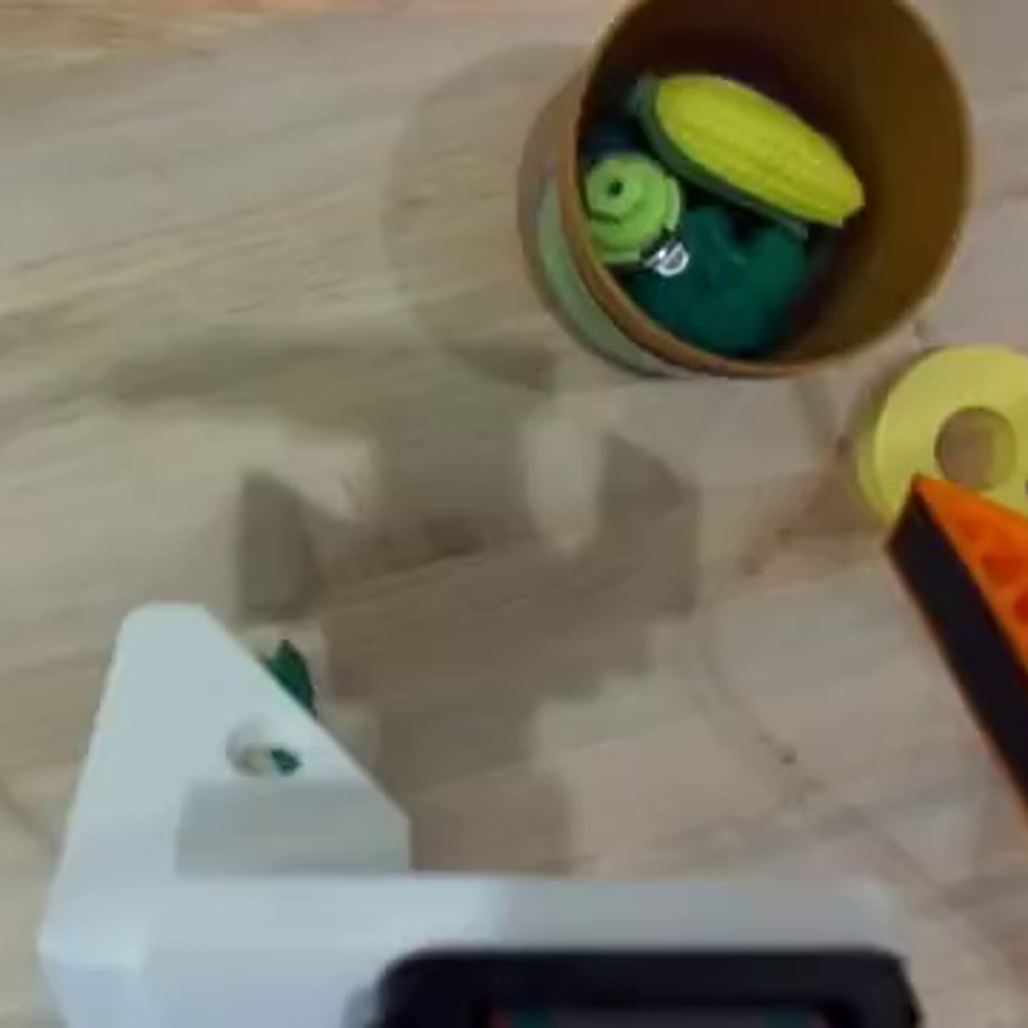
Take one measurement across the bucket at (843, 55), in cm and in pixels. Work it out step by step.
Real size: about 15.0 cm
Opposite edges: (552, 188), (969, 188)
Size in the image = 969 - 552 = 417 px
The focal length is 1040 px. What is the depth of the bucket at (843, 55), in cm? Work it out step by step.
Depth = focal length * real size / size in the image = 1040 * 15.0 / 417 = 37.4 cm
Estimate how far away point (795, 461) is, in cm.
45.2
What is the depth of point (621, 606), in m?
0.441
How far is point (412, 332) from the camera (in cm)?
44.2
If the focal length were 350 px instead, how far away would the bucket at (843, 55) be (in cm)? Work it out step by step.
Depth = focal length * real size / size in the image = 350 * 15.0 / 417 = 12.6 cm
